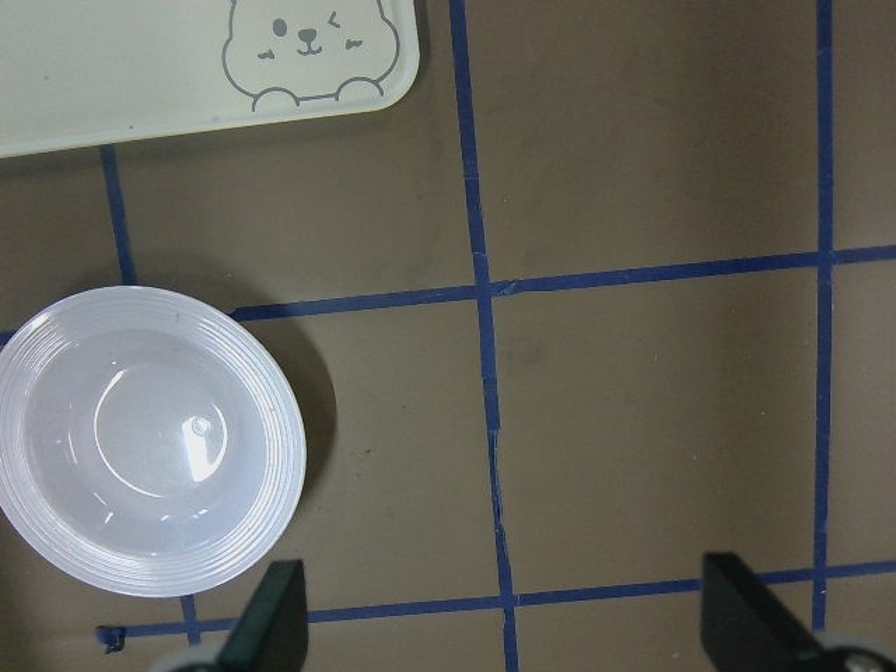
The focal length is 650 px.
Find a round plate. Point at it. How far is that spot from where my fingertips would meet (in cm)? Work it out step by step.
Where the fingertips would meet: at (498, 570), depth ≈ 16.0 cm
Round plate: at (154, 434), depth ≈ 47.2 cm
Ahead = object depth - fingertip depth = 47.2 - 16.0 = 31.2 cm
Right of the fingertips ≈ -22.7 cm
Down from the fingertips ≈ 1.4 cm
Distance = sqrt(ahead^2 + right^2 + down^2) = sqrt(31.2^2 + (-22.7)^2 + 1.4^2) = 38.6 cm
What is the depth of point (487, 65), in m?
0.43
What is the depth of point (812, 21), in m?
0.42
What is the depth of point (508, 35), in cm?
42.5
